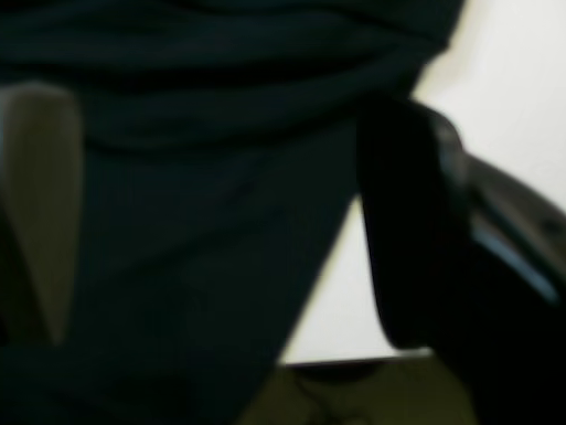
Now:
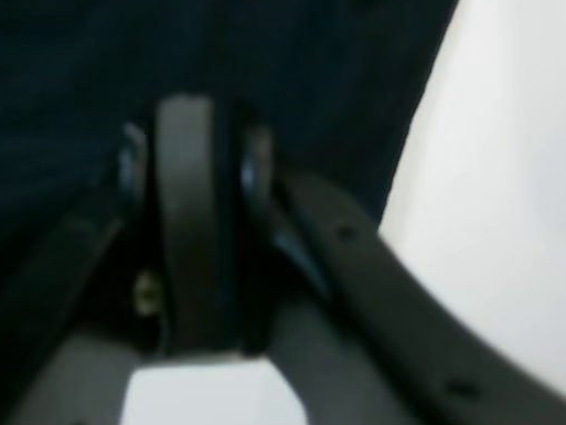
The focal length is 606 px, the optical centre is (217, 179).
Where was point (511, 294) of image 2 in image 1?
[563, 116]
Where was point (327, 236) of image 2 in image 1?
on the gripper
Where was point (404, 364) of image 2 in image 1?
on the gripper
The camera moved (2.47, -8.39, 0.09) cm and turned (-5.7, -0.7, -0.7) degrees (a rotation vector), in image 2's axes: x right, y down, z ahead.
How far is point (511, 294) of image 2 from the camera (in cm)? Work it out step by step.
In image 1: (563, 116)
Lens distortion: small
Corrected for the turn = (563, 116) rotated by (5.7, 0.7, 0.7) degrees = (579, 58)
Parallax in y = 58 - 294 = -236 px
Pixels from centre = 58 - 179 = -121 px
Depth = (focal length * move down - pixels from centre * move ahead) / parallax = (606 * (-8.39) - (-121) * 0.09) / (-236) = (-5084.34 - (-10.89)) / (-236) = -5073.45 / (-236) = 21.5 cm
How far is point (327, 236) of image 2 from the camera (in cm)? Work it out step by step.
In image 1: it moves with the camera, so can't triangulate
Estimated depth ≈ 8.1 cm
